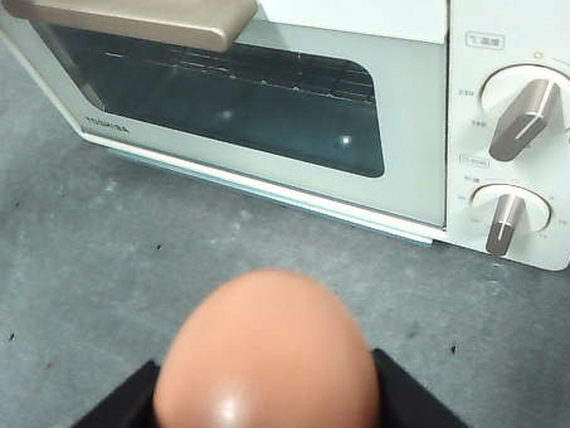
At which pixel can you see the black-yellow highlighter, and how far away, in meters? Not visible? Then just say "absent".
absent
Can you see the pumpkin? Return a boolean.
false
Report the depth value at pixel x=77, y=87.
0.396 metres
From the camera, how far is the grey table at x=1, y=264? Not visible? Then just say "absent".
0.442 metres
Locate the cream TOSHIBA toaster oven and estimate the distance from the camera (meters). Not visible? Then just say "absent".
x=415, y=13, 0.213 metres
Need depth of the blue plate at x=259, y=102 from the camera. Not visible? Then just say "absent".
absent
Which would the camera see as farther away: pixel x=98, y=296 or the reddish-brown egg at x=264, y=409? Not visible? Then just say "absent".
pixel x=98, y=296
